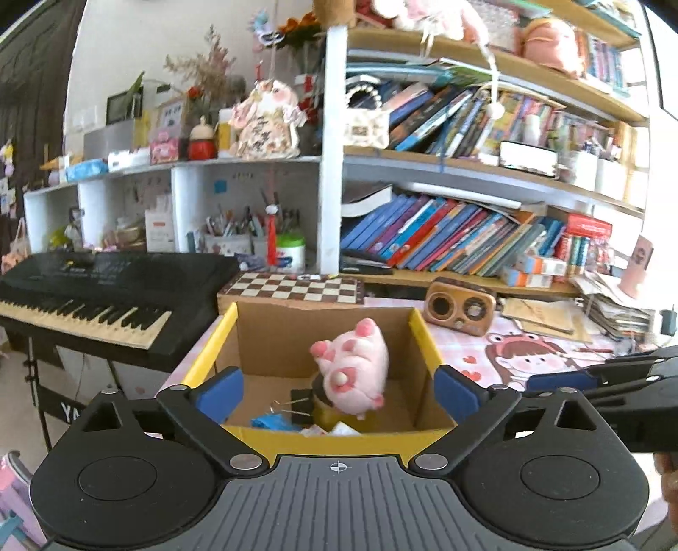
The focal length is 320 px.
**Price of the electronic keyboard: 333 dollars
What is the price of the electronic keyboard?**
333 dollars

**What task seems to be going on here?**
The gripper seems to be putting items into a box or taking them out.

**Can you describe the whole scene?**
A black gripper with blue pads is in front of an open box with yellow edges on a table with a pink patterned cover. Behind it are shelves packed with books, bags and ornaments. An electronic keyboard stands on the left.

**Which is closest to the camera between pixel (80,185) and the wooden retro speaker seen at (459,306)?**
the wooden retro speaker seen at (459,306)

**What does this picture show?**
A gripper faces an open cardboard box holding a pink plush toy and other small items, in a room with a keyboard and full bookshelves.

